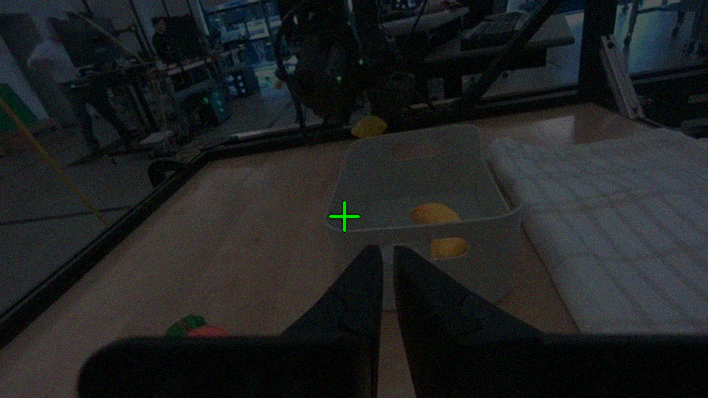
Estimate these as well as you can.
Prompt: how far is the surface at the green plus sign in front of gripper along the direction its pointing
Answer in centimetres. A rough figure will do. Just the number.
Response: 21

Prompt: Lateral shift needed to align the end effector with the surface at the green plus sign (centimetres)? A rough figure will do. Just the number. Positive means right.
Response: -2

